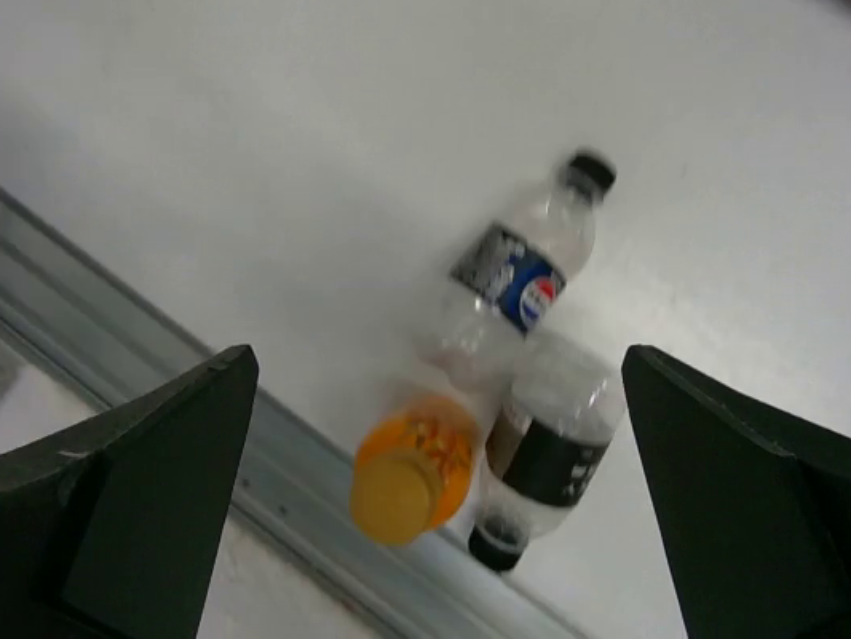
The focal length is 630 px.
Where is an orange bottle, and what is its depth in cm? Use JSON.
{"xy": [414, 462], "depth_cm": 28.9}
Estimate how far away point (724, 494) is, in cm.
9.6
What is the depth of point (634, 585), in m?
0.374
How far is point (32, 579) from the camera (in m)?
0.069
